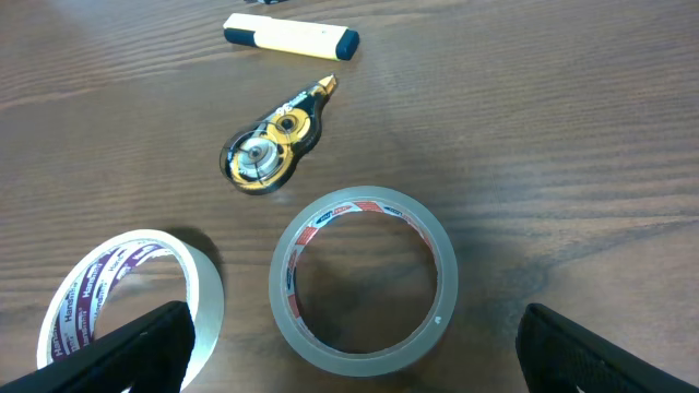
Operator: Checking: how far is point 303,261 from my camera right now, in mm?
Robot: 197 mm
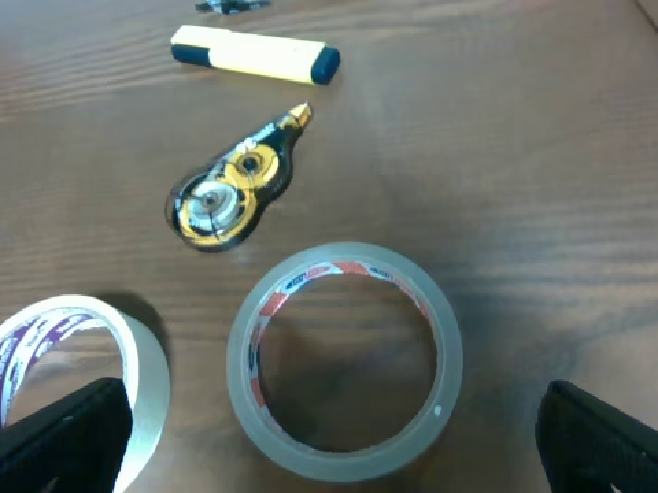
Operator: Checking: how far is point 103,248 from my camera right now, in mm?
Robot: 243 mm
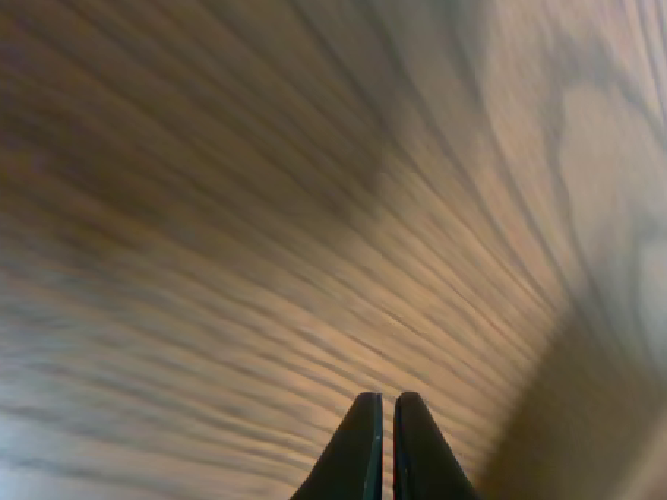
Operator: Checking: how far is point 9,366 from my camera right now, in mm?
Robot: 101 mm
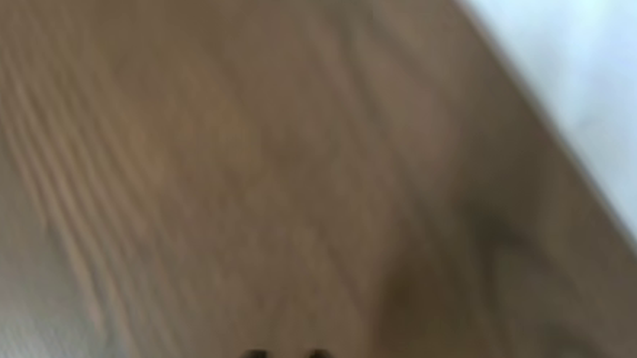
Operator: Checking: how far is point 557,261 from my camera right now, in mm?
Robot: 343 mm
